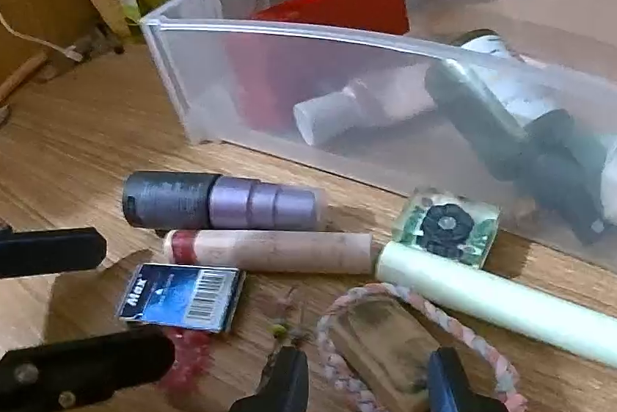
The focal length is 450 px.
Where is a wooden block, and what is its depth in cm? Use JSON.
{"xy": [381, 341], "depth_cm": 13.9}
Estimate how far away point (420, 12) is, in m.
0.273
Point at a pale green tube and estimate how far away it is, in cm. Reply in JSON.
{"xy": [508, 305], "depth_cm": 14.0}
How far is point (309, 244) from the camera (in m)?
0.164
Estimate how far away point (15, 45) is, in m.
0.330
